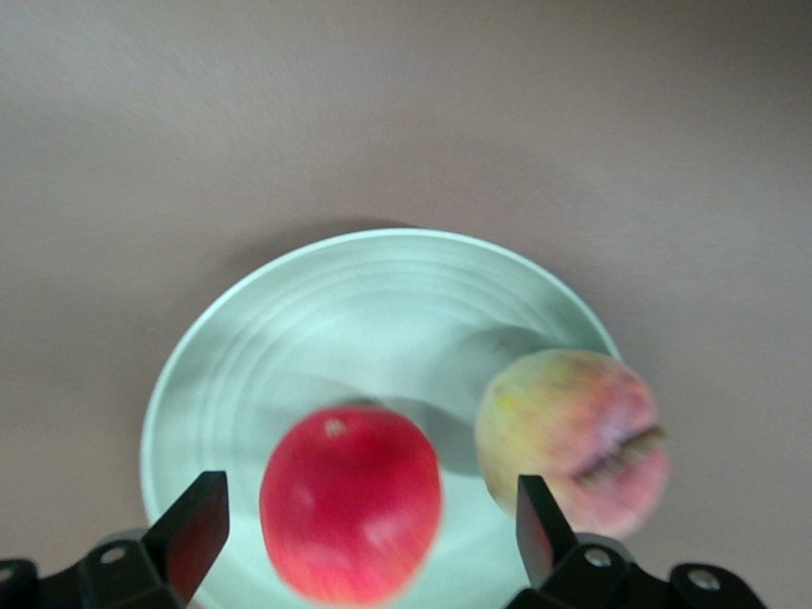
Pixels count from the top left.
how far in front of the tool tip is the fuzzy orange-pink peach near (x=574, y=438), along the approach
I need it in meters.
Only counting the approach direction, the fuzzy orange-pink peach near (x=574, y=438) is forward of the fingertip plane by 0.020 m.

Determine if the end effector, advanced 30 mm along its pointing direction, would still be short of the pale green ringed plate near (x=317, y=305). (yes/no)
yes

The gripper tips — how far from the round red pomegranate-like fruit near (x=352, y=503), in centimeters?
The round red pomegranate-like fruit near (x=352, y=503) lies roughly 1.1 cm from the fingertips.

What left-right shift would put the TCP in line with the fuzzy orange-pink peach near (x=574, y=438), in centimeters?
The horizontal offset in the image from the tool tip to the fuzzy orange-pink peach near (x=574, y=438) is 7.3 cm to the right.

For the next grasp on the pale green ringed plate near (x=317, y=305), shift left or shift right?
Aligning the TCP with the pale green ringed plate near (x=317, y=305) requires a shift to the left.

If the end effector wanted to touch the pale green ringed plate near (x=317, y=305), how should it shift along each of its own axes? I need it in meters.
In the tool frame, the offset from the fingertips to the pale green ringed plate near (x=317, y=305) is 0.029 m to the left, 0.053 m up and 0.063 m forward.

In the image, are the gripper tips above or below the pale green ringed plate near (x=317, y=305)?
In the image, the gripper tips are below the pale green ringed plate near (x=317, y=305).

